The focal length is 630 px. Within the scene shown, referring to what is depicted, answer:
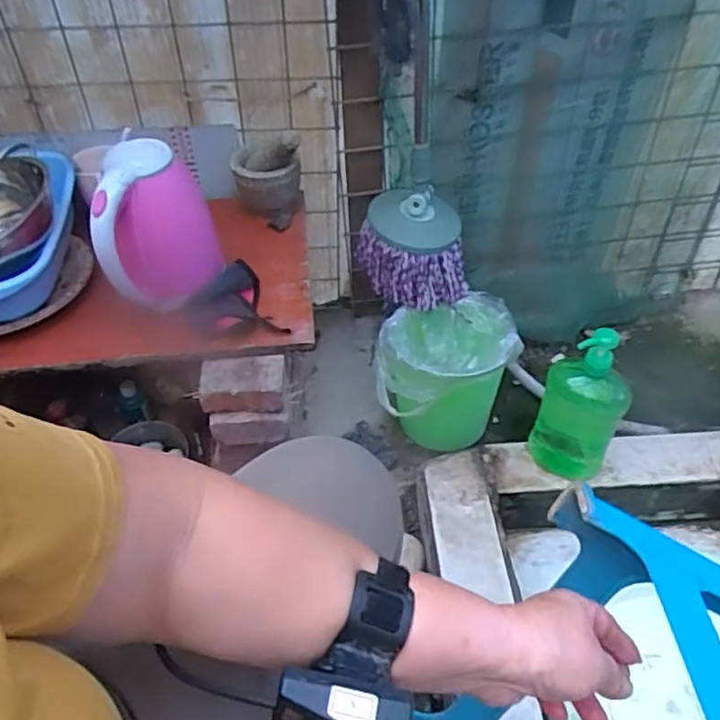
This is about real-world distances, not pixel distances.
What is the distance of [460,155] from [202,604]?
0.988 m

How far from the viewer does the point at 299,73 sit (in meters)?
1.006

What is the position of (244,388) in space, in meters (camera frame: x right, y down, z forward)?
(-0.156, 0.038, 0.853)

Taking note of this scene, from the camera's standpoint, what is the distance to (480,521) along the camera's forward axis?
935 mm

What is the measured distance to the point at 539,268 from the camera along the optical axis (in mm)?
1344

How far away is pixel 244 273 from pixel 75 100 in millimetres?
417

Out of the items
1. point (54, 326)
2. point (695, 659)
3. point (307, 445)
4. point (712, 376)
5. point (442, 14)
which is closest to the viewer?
point (695, 659)

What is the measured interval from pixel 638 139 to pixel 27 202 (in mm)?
1014

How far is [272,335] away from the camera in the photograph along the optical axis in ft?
2.918

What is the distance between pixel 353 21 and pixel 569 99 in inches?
15.71

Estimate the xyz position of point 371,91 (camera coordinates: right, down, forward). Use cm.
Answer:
(1.9, -42.6, 100.2)

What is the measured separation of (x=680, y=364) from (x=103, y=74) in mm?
1188

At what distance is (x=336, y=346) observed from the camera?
135.8 centimetres

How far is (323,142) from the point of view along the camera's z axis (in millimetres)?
1109

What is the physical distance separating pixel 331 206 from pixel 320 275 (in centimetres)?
18.8

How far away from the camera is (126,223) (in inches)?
31.89

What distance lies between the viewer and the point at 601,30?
3.244ft

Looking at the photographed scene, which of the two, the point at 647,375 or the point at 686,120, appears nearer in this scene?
the point at 686,120

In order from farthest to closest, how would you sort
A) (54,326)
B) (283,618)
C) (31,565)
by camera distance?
(54,326) → (283,618) → (31,565)

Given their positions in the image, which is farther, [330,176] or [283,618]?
[330,176]

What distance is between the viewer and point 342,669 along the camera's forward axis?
13.23 inches

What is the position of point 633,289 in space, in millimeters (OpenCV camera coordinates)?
(592, -153, 1368)

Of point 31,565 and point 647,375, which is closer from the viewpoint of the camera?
point 31,565
